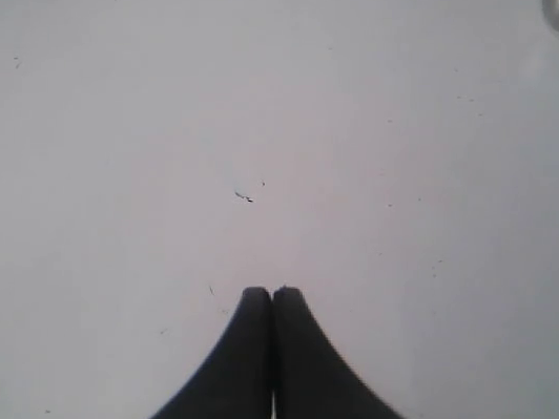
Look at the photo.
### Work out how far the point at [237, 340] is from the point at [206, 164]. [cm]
28.2 cm

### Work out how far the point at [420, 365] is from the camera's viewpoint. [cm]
27.5 cm

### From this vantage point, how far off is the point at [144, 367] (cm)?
28.5 cm

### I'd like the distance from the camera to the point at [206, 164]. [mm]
365 mm

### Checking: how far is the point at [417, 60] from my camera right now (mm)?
409 mm

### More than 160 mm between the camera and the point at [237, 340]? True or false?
false

